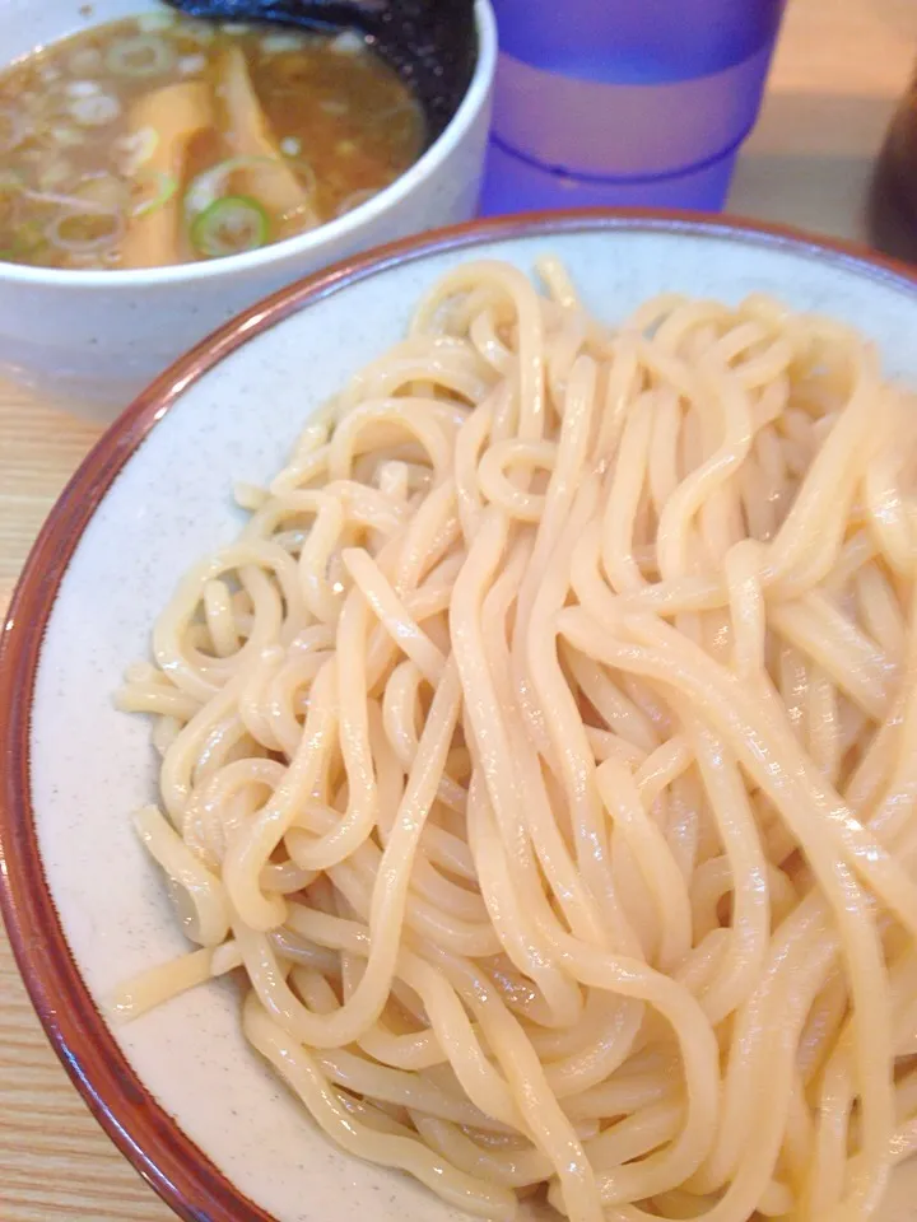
[request] Guess how far the sliced green onion at <229, 227> is from the lens. Measure in centimetres. A rough figure will do. Just the number.
[reply] 31
[request] Guess how far pixel <586, 302> is from the lens. Measure in centimetres. A rough figure will do. Just the number.
[reply] 30
[request] Guess how far pixel <511, 848> is from the lens. Measure in centimetres. A rough figure will do. Just the number.
[reply] 24
[request] Guess how far pixel <869, 882> is from the lens. Measure in centimetres. A rough figure will do. Just the number.
[reply] 23
[request] Guess how far pixel <647, 134> is from the lens. Measure in centimetres. A rough figure will do. Just the number.
[reply] 35
